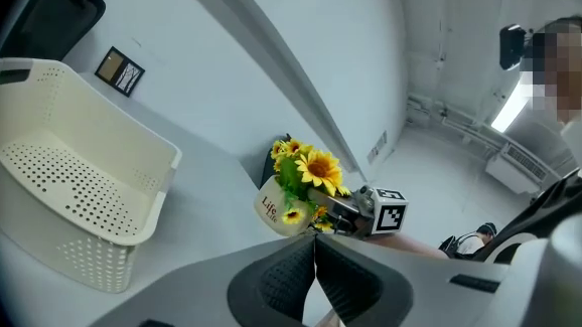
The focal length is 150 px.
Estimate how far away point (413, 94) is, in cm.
208.5
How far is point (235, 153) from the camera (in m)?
0.967
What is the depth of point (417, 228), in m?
2.076
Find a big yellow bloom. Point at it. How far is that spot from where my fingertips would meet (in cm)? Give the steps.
Where the fingertips would meet: pixel (324, 233), depth ≈ 11.0 cm
Big yellow bloom: pixel (319, 168), depth ≈ 25.8 cm
Ahead = object depth − fingertip depth = 25.8 − 11.0 = 14.8 cm
Right of the fingertips ≈ 0.1 cm
Down from the fingertips ≈ -4.6 cm
Total distance = √(ahead² + right² + down²) = √(14.8² + 0.1² + (-4.6)²) = 15.5 cm
